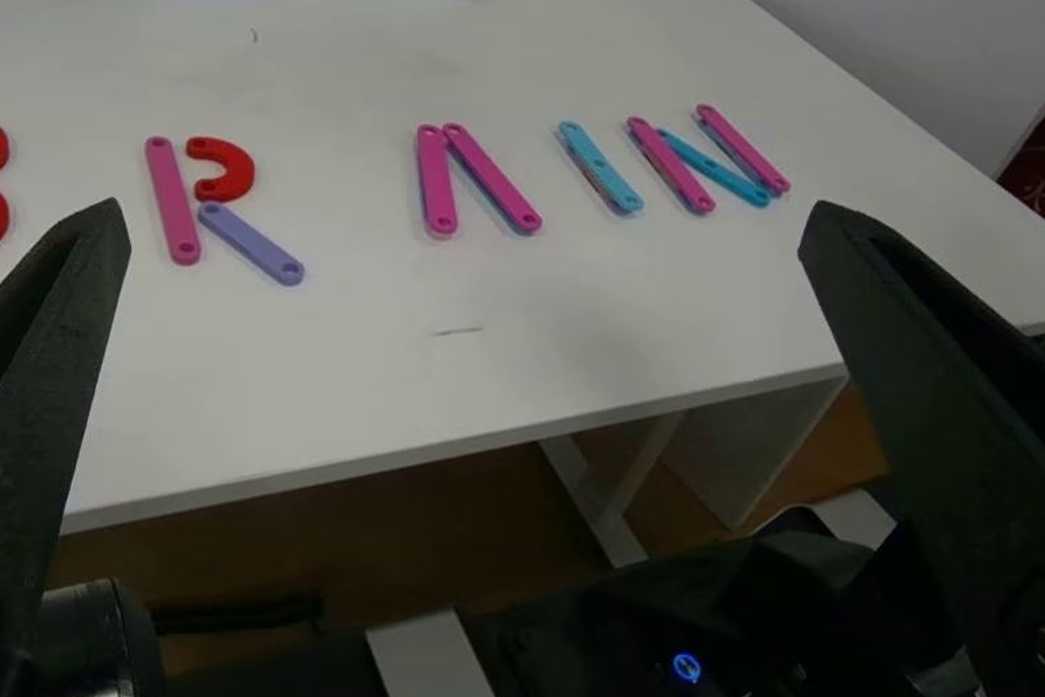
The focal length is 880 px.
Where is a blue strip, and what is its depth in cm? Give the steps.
Pixel: (747, 189)
Endpoints: (665, 140), (768, 202)
Size in the image = sqrt((768 - 665)**2 + (202 - 140)**2) = 120 px
True size ~ 9.8 cm
Depth = focal length * true size / size in the image = 880 * 9.8 / 120 = 71.9 cm
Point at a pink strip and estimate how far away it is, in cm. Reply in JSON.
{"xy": [656, 151], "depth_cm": 72.4}
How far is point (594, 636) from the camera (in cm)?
45.9
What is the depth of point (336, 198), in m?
0.599
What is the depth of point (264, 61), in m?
0.718
